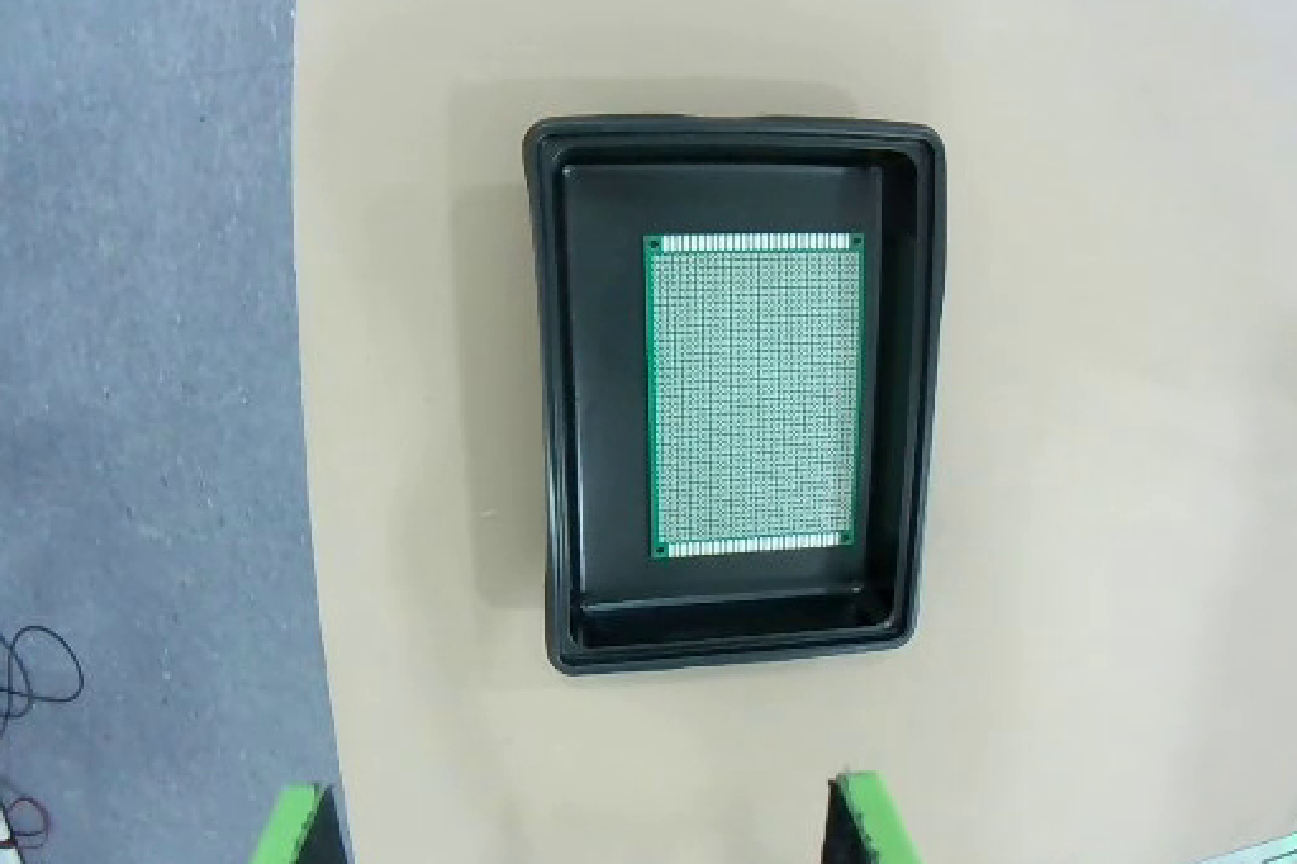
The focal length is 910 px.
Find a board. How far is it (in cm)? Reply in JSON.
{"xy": [758, 396], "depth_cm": 32.5}
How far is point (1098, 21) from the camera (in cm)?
28.0
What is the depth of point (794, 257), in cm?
30.7
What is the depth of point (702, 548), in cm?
34.3
